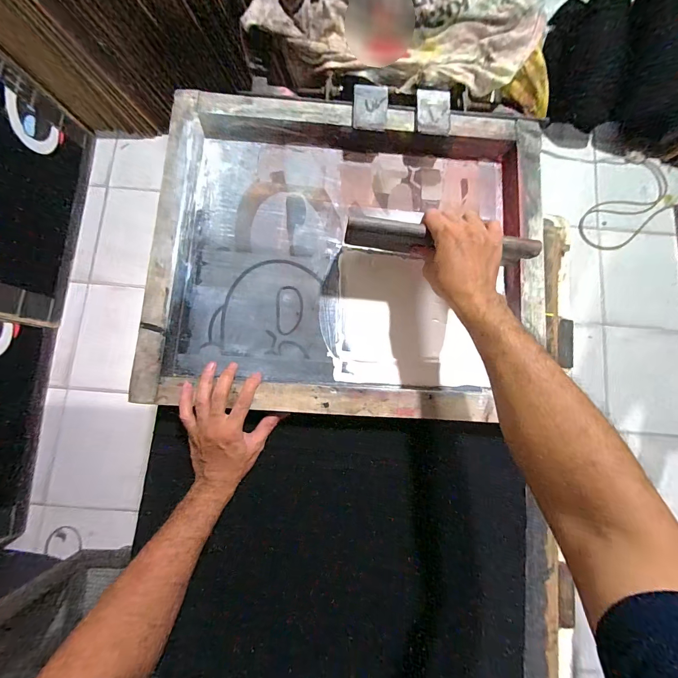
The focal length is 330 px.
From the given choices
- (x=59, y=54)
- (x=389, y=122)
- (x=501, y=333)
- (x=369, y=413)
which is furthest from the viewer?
(x=59, y=54)

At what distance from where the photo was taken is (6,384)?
1.160 m

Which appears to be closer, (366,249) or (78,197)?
(366,249)

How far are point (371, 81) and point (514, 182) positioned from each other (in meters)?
0.283

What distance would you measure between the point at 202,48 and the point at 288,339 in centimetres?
111.2

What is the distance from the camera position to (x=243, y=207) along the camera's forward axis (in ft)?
1.752

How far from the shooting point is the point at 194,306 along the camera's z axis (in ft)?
1.677

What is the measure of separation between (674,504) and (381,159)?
1641 mm

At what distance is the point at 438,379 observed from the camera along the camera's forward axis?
50.8 cm

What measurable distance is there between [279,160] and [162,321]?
317mm

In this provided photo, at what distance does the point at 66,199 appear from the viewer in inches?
50.98

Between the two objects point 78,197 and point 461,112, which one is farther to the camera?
point 78,197

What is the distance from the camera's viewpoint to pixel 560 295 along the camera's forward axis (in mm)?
1382

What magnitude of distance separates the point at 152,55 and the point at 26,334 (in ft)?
3.417

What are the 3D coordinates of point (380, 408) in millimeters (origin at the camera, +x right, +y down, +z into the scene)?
(57, 97, 467)

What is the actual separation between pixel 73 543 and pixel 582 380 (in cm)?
197.3

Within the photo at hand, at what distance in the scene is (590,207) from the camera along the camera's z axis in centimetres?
134.4

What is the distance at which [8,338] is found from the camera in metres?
1.124

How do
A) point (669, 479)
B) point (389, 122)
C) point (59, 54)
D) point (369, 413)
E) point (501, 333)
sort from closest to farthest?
1. point (501, 333)
2. point (369, 413)
3. point (389, 122)
4. point (59, 54)
5. point (669, 479)

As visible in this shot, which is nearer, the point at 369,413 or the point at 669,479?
the point at 369,413

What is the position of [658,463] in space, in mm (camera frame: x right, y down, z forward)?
(1191, 464, 1243)

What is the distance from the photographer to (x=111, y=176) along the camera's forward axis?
137.9 cm

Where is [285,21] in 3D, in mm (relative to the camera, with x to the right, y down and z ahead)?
(-88, -521, 549)
